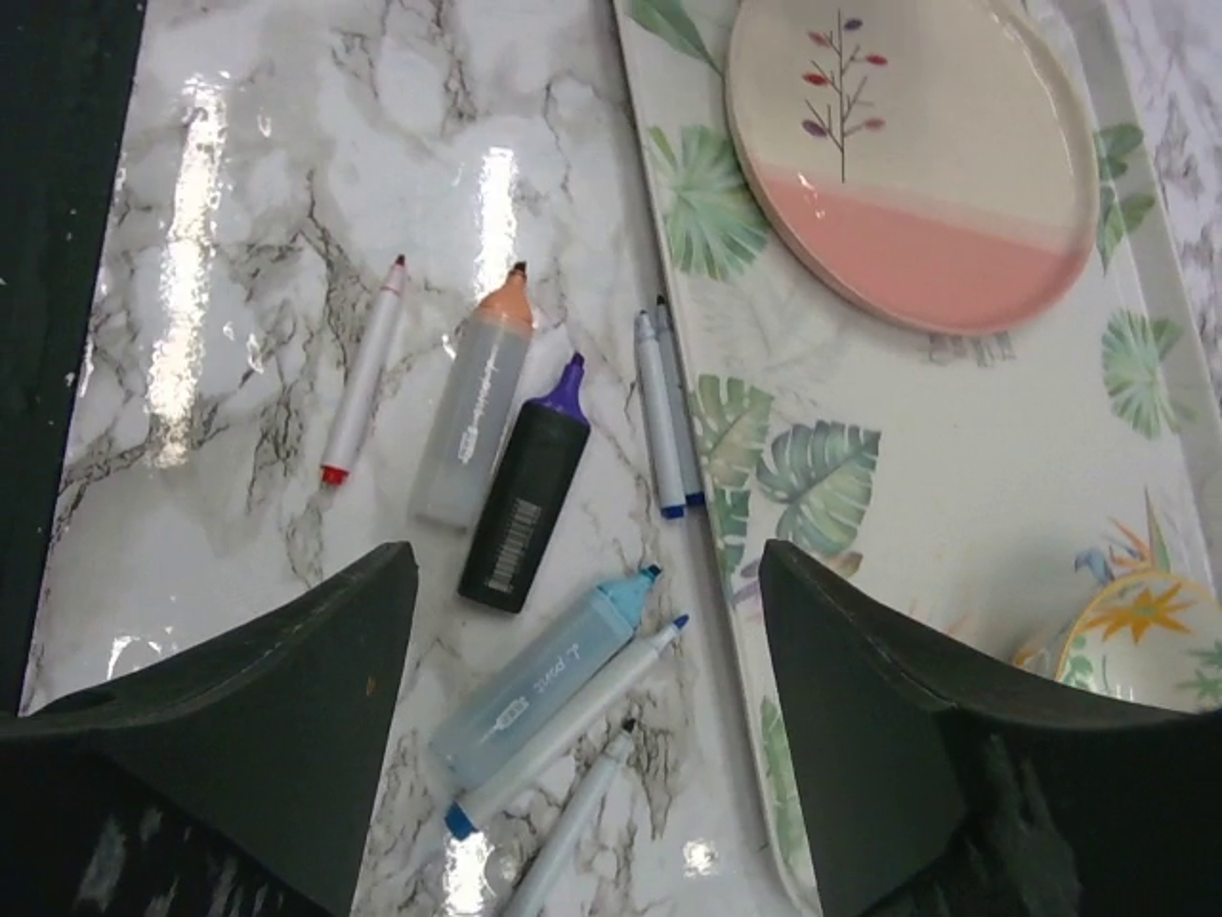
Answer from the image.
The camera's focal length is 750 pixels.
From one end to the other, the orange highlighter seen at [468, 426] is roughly 0.102m.
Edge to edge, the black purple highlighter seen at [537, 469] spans 0.028m.
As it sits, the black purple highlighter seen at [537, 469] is 0.017m tall.
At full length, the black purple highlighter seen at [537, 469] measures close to 0.099m.
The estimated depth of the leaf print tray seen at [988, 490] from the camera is 0.347m.
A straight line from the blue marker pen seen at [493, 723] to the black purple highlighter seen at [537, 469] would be 0.088m long.
